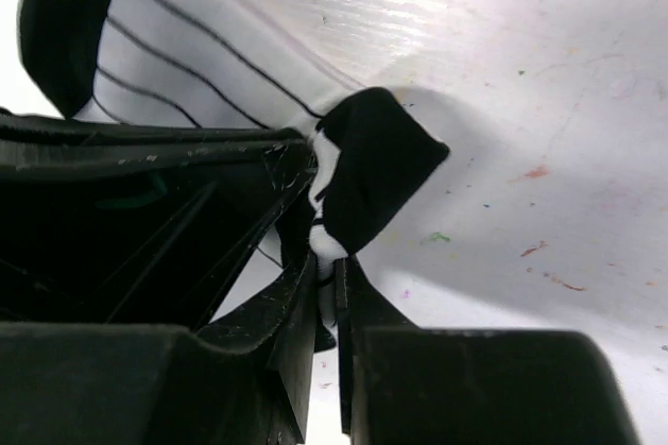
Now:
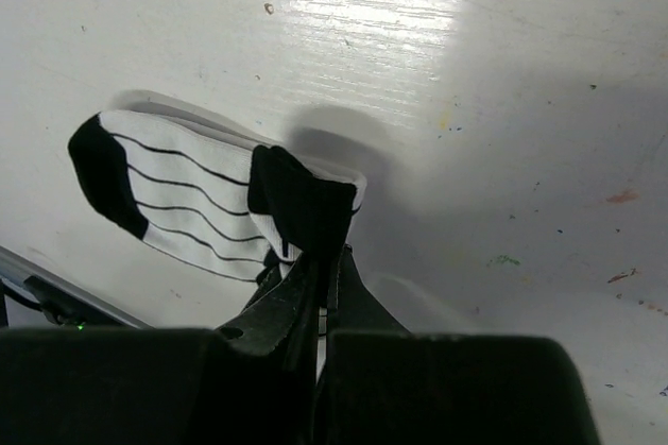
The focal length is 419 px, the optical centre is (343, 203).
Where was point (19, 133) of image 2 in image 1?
out of view
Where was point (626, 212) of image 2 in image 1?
[539, 187]
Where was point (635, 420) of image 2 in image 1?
hidden
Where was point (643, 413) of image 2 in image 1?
hidden
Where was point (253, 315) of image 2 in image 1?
on the gripper
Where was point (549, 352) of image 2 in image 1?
on the gripper
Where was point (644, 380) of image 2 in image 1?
hidden
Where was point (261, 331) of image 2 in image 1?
on the gripper
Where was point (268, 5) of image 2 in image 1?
out of view
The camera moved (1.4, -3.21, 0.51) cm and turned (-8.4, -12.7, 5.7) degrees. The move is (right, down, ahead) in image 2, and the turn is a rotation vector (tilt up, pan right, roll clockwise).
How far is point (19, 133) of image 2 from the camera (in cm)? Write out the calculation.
In image 1: out of view, so can't triangulate
Estimated depth ≈ 23.8 cm
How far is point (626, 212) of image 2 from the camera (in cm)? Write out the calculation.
In image 1: (539, 187)
Lens distortion: small
Without the rotation = (539, 187) rotated by (8.4, 12.7, -5.7) degrees = (667, 89)
Disparity in y = 89 - 212 = -123 px
Pixels from centre = 89 - 203 = -114 px
Depth = (focal length × move down - pixels from centre × move ahead) / disparity = (419 × (-3.21) - (-114) × 0.51) / (-123) = (-1344.99 - (-58.14)) / (-123) = -1286.85 / (-123) = 10.5 cm
